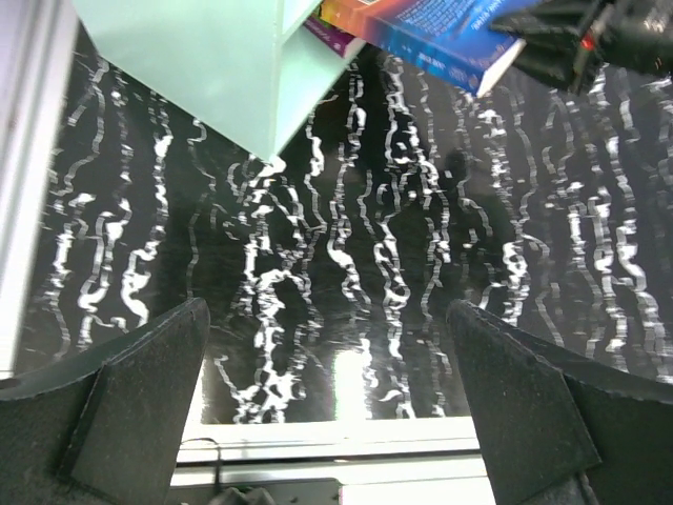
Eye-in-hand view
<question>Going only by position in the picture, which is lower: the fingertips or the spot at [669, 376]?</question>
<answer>the spot at [669, 376]</answer>
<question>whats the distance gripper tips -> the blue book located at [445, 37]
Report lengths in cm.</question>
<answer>34.4 cm</answer>
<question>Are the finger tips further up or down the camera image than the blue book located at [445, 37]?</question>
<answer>down</answer>
